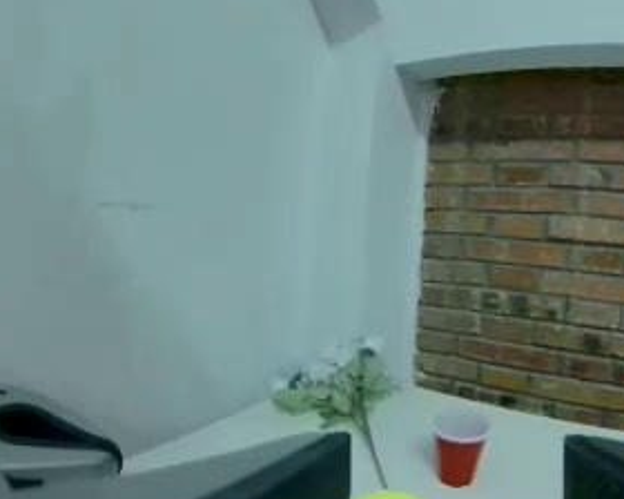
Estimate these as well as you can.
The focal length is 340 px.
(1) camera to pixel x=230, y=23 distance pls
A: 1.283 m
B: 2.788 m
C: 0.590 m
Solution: C: 0.590 m
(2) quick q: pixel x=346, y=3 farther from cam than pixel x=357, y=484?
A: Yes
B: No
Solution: A: Yes
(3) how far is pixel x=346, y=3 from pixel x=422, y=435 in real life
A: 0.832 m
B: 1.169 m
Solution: A: 0.832 m
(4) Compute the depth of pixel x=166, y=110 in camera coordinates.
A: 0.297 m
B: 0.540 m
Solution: B: 0.540 m
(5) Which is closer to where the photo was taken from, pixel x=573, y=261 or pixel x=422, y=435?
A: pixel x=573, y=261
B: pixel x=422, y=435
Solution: B: pixel x=422, y=435
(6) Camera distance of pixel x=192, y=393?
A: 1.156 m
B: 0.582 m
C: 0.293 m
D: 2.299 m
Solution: B: 0.582 m
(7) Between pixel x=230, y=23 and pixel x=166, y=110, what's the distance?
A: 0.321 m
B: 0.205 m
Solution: B: 0.205 m
